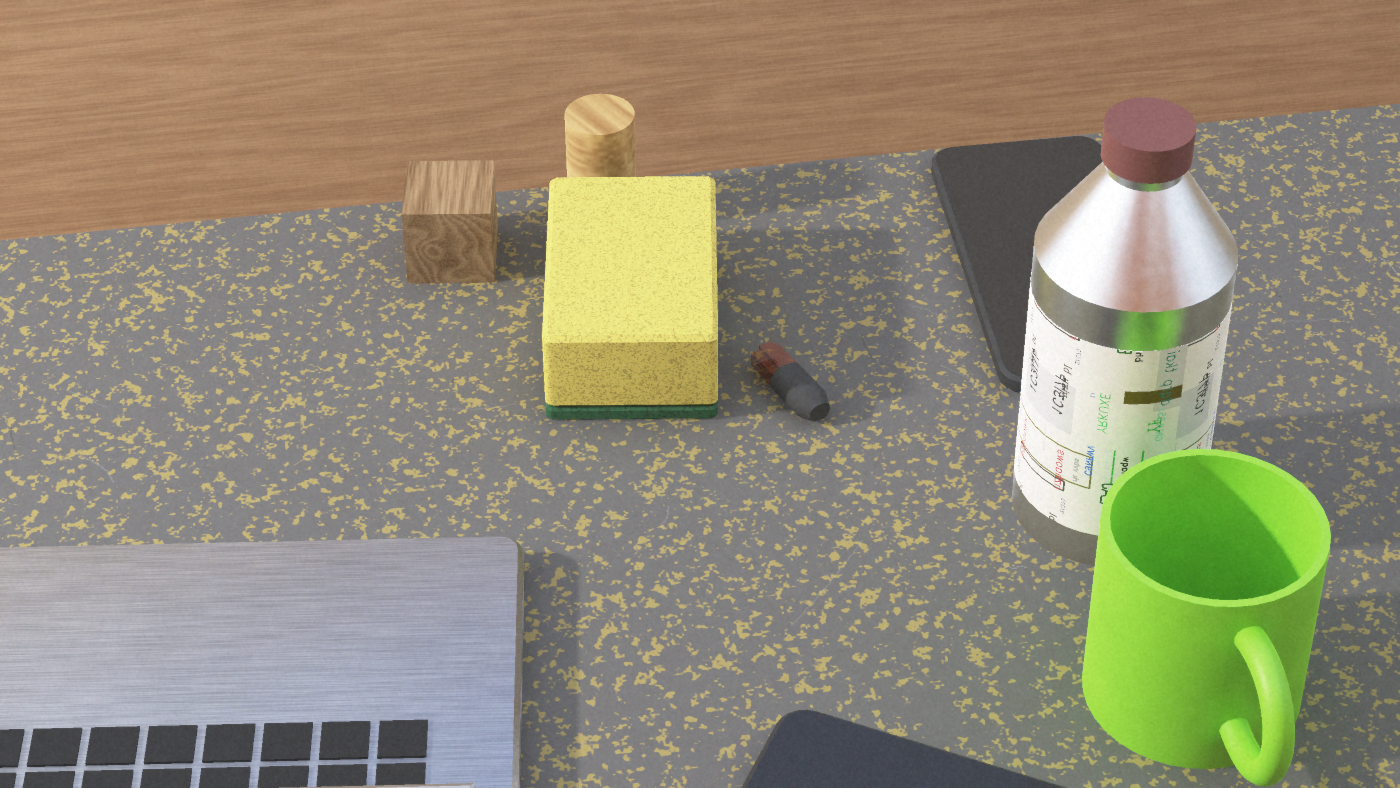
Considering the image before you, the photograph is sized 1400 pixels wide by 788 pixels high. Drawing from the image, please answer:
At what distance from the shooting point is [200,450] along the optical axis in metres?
1.121

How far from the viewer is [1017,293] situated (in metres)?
1.175

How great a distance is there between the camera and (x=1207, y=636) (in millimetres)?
960

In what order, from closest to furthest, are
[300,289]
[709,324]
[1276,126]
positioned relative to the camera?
1. [709,324]
2. [300,289]
3. [1276,126]

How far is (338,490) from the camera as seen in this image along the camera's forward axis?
3.622ft

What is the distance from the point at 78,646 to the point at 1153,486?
14.44 inches

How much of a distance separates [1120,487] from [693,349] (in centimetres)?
18.8

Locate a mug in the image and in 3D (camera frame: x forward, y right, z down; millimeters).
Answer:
(1199, 650), at (965, 159, 82)

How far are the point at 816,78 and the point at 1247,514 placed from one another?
681 millimetres

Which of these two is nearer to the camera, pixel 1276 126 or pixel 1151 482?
pixel 1151 482

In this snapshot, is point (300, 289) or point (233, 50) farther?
point (233, 50)

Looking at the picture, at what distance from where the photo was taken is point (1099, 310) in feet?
3.278

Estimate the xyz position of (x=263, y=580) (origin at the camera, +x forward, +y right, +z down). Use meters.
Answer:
(1.052, -0.152, 0.065)

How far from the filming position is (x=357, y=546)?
1.065 m

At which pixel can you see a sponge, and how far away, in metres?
(631,298), 1.123 metres

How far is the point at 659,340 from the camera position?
1.107 m

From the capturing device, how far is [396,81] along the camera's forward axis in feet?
5.282

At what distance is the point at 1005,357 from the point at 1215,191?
0.148 m

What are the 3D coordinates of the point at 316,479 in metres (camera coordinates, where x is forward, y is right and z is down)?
(1.109, -0.140, 0.031)
